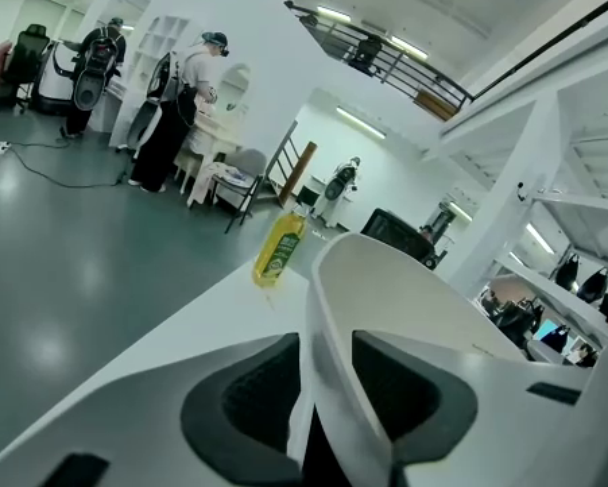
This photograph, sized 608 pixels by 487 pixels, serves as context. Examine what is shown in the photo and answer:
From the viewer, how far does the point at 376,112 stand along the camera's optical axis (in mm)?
3167

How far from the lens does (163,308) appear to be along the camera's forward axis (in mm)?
1031

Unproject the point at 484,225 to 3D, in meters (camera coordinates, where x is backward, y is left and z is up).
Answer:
(-0.946, -1.069, 0.099)

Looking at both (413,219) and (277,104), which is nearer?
(277,104)

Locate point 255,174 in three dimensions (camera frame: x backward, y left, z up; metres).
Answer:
(-2.069, 0.518, 0.721)

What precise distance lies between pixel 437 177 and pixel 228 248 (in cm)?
456.1

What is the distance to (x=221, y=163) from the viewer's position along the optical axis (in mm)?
1865

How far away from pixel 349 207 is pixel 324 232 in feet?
3.669

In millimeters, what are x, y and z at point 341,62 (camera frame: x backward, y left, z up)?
(-2828, -602, 3197)

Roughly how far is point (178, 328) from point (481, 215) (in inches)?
60.22

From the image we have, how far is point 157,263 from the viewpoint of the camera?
1.239 meters

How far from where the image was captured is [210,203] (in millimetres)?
2192

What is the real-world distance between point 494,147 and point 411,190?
7.838 feet

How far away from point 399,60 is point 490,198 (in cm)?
343.4

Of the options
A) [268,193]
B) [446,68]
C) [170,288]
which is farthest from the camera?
[446,68]

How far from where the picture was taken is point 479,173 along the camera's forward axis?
2831 millimetres

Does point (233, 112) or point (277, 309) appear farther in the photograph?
point (233, 112)

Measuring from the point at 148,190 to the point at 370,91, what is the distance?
3.648 metres

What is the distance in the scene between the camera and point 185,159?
2.068 metres

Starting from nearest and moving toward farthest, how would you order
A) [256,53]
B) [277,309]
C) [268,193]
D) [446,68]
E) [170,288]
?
[277,309]
[170,288]
[256,53]
[268,193]
[446,68]

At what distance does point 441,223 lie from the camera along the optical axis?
4.624 metres

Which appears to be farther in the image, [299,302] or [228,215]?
[228,215]

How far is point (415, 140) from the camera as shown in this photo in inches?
131.42
